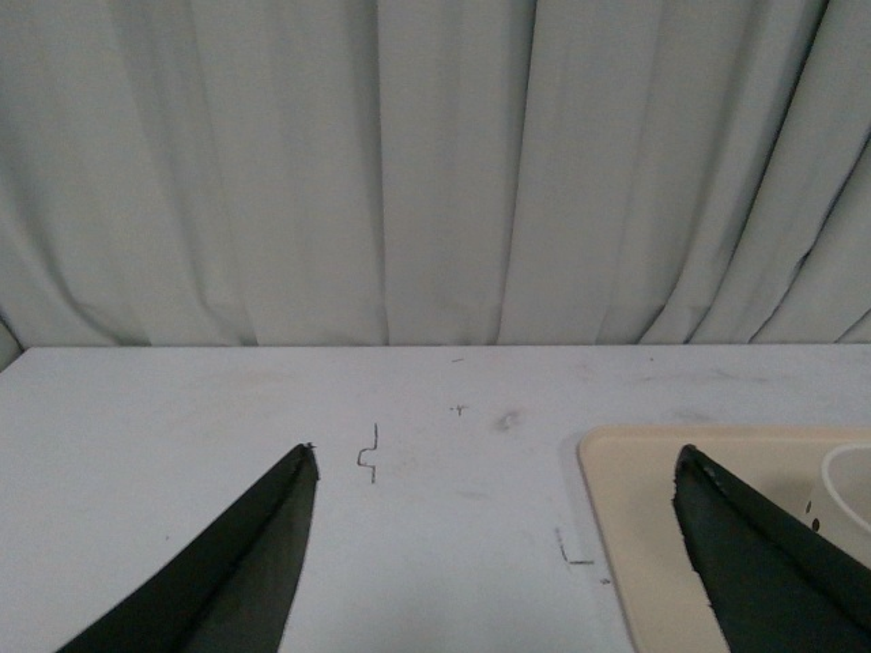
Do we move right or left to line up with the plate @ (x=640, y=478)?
Right
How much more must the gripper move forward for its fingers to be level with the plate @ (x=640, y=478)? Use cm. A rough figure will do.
About 25 centimetres
